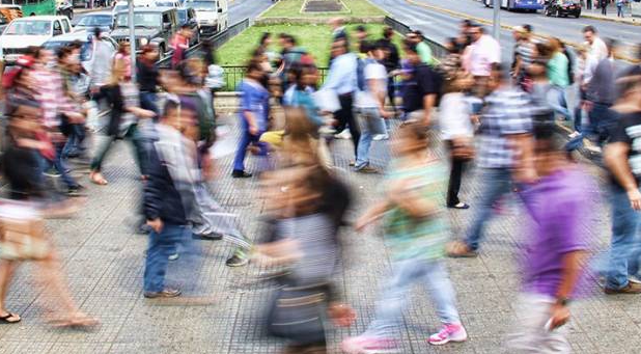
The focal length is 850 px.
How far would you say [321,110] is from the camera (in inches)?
434

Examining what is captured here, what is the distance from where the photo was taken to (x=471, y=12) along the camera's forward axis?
54.7m

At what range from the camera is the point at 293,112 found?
5.29 metres

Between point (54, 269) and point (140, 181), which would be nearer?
point (54, 269)

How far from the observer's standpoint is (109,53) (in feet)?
42.4

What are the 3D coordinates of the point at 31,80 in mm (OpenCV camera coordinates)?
(-3354, -1120, 9925)

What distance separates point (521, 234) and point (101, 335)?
4.55 metres

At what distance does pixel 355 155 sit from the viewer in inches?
477

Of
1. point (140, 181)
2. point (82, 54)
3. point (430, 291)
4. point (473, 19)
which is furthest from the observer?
point (473, 19)

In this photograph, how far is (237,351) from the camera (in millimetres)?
6319

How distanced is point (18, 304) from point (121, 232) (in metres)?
2.11

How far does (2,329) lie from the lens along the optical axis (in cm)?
663

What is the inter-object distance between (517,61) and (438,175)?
31.9 ft

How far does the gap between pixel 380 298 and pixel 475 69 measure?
20.6 ft

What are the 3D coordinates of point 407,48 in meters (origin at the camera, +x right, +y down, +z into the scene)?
(1.20, -1.78, 11.79)

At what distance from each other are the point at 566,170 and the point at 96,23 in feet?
91.7

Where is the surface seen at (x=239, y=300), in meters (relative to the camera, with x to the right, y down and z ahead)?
(-0.70, 1.06, 7.30)

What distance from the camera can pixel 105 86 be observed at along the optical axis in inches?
431

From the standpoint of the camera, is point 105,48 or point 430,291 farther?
point 105,48

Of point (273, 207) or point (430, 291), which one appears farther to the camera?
point (430, 291)

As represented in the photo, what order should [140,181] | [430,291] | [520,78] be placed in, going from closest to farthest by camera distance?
1. [430,291]
2. [140,181]
3. [520,78]

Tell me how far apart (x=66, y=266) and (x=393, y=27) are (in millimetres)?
29265

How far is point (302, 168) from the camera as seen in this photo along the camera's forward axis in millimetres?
4918
